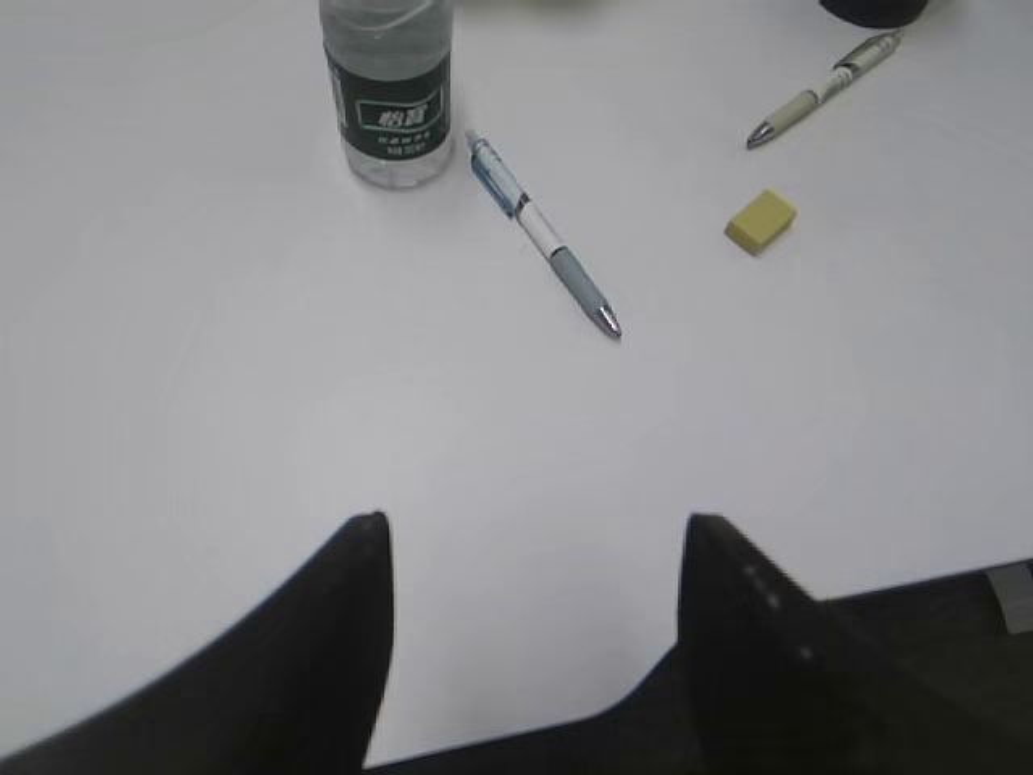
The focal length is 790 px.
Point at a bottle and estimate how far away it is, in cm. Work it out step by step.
Location: (389, 47)
Edges: (334, 94), (449, 94)
Apparent size = 449 - 334 = 115 px
Real size: about 5.2 cm
Depth = focal length * real size / apparent size = 790 * 5.2 / 115 = 35.7 cm
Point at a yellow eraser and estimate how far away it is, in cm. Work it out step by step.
Location: (769, 213)
Edges: (747, 207), (776, 237)
Apparent size = sqrt((776 - 747)^2 + (237 - 207)^2) = 42 px
Real size: about 2.2 cm
Depth = focal length * real size / apparent size = 790 * 2.2 / 42 = 41.4 cm
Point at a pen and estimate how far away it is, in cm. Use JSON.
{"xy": [493, 173], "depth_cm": 42.5}
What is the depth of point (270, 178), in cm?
42.4
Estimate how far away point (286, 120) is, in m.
0.44
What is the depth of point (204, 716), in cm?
6.9
